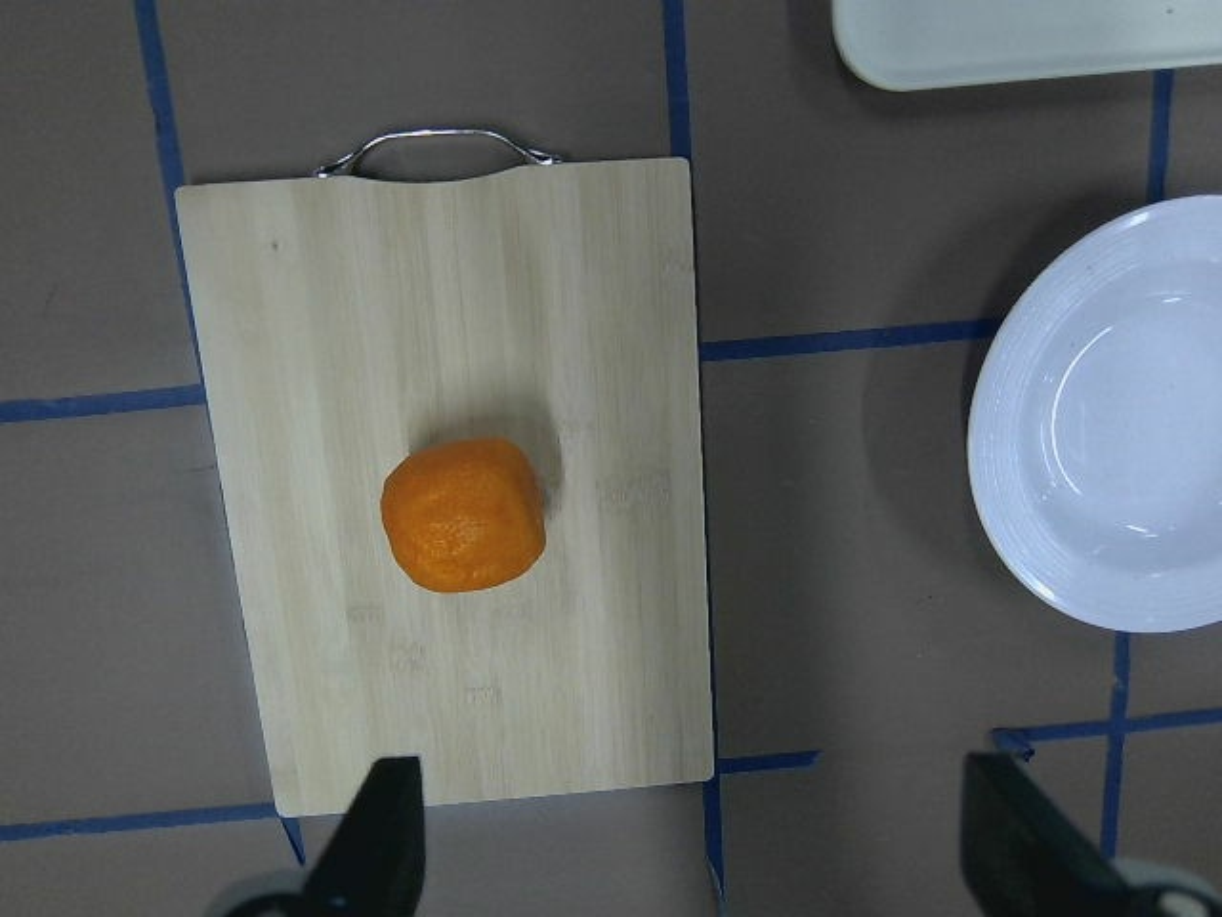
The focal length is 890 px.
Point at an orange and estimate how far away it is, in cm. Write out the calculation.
Pixel: (461, 501)
Opposite edges: (388, 535), (541, 497)
Size in pixels = √((541 − 388)² + (535 − 497)²) = 158 px
Physical size ≈ 7.1 cm
Distance = focal length × physical size / size in pixels = 890 × 7.1 / 158 = 40.0 cm
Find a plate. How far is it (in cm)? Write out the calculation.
Pixel: (1096, 405)
Opposite edges: (1095, 232), (1095, 623)
Size in pixels = 623 − 232 = 391 px
Physical size ≈ 20.1 cm
Distance = focal length × physical size / size in pixels = 890 × 20.1 / 391 = 45.8 cm
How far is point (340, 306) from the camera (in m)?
0.431
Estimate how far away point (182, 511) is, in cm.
45.6
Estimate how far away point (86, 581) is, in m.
0.462
